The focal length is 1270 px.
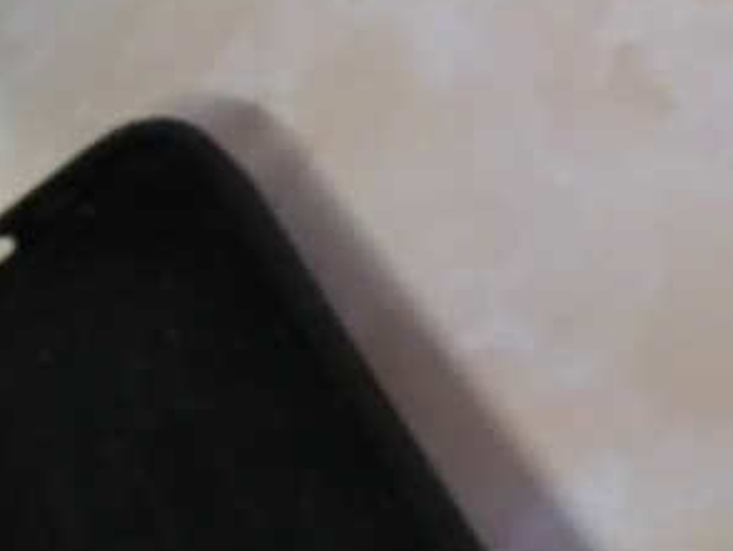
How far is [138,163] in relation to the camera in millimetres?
173

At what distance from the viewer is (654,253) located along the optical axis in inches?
5.79

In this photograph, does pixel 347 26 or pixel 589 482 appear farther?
pixel 347 26

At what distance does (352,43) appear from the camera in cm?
17.4

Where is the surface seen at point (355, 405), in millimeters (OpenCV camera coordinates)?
(-1, 15, 150)

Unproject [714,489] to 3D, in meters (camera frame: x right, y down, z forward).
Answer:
(0.038, 0.024, 0.135)

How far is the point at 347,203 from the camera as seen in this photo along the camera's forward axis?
6.52 inches

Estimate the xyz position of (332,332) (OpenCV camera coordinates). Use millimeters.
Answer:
(-4, 7, 157)

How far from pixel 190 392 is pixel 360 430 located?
25 mm

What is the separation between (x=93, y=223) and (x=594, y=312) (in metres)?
0.071

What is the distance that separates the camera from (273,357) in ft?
0.517

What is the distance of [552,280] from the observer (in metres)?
0.151

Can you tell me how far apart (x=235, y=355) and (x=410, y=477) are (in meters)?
0.029

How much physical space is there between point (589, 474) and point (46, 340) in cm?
7.7

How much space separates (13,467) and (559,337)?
0.074 meters

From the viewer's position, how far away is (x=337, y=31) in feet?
0.577

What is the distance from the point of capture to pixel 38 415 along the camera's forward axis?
168 millimetres

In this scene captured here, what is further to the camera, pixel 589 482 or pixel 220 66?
pixel 220 66

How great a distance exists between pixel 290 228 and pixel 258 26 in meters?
0.033

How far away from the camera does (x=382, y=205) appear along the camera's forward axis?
0.163 m

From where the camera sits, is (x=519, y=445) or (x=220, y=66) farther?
(x=220, y=66)
